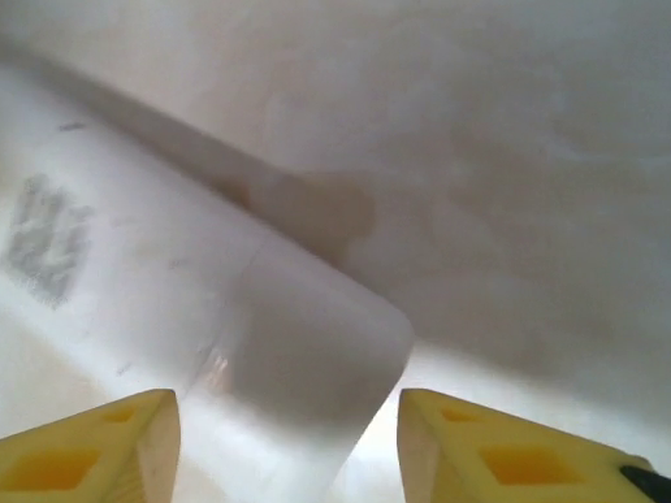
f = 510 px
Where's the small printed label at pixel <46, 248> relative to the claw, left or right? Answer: Left
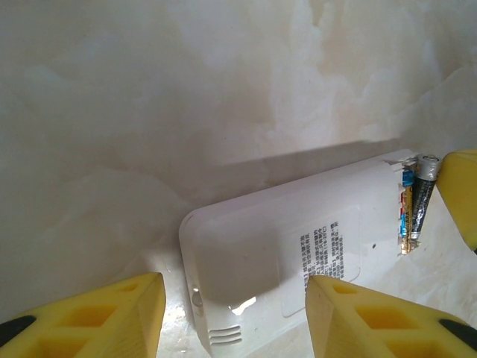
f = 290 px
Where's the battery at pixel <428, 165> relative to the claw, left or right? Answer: Right
